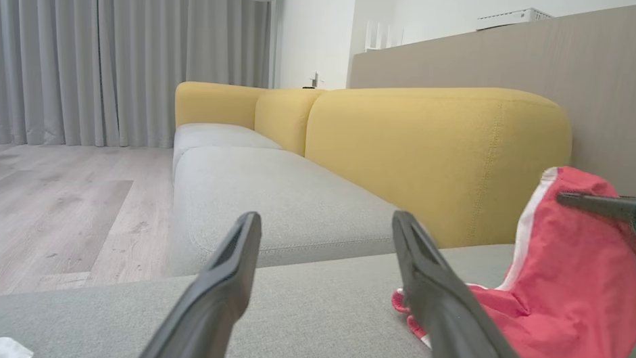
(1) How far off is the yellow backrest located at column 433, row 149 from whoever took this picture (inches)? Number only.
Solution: 33.5
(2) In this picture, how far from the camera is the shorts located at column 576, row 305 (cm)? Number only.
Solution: 30.6
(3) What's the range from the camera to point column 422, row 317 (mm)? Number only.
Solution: 79
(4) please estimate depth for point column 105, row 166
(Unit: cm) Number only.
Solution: 247.6
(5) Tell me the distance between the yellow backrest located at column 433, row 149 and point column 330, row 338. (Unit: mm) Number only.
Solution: 658
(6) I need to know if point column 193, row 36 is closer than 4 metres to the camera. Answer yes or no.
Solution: Yes
